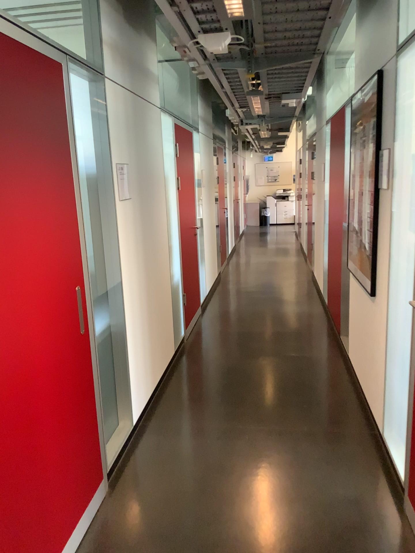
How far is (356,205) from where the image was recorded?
3.23 meters

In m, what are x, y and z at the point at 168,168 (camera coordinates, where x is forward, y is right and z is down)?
(4.15, -0.34, -0.92)

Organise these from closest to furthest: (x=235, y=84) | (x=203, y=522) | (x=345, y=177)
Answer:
(x=203, y=522) → (x=345, y=177) → (x=235, y=84)

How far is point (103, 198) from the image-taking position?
251 centimetres

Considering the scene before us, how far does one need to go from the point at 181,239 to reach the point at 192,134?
1.18 metres

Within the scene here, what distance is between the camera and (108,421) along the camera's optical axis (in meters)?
2.69

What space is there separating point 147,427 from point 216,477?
0.69 metres

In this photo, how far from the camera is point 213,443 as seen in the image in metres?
2.80

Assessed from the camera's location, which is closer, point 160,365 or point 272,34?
point 272,34

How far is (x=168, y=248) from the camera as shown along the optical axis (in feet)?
12.8

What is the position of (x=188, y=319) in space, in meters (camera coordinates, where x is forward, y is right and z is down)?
(4.94, -0.20, 0.53)

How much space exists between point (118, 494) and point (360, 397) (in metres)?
1.84

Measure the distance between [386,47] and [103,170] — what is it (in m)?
1.61

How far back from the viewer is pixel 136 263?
3.08 meters

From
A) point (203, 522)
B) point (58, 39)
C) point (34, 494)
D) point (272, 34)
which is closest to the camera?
point (34, 494)

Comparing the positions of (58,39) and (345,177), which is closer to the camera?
(58,39)

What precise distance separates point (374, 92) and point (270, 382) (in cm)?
217

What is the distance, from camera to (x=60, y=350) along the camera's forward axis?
1936 millimetres

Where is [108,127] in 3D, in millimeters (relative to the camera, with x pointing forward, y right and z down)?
(2584, -554, -805)

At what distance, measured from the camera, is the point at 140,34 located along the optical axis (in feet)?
10.6

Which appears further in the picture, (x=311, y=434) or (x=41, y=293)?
(x=311, y=434)

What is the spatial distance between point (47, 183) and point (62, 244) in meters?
0.26

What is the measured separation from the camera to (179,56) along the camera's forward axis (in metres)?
2.81
